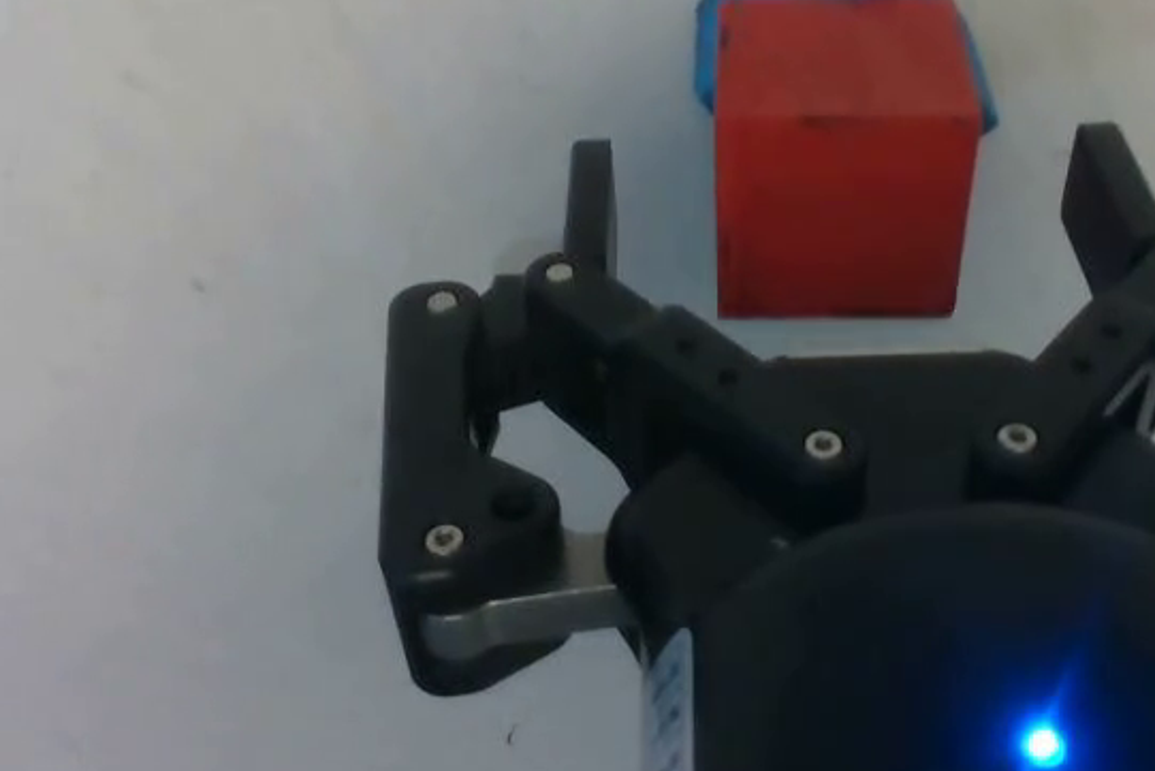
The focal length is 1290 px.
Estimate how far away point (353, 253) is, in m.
0.38
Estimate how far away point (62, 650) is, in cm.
51.4
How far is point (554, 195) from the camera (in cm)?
36.5
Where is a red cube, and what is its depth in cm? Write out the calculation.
Location: (846, 97)
Edges: (718, 155), (974, 155)
Apparent span = 974 - 718 = 256 px
True span: about 4.7 cm
Depth = focal length * true span / apparent span = 1290 * 4.7 / 256 = 23.7 cm
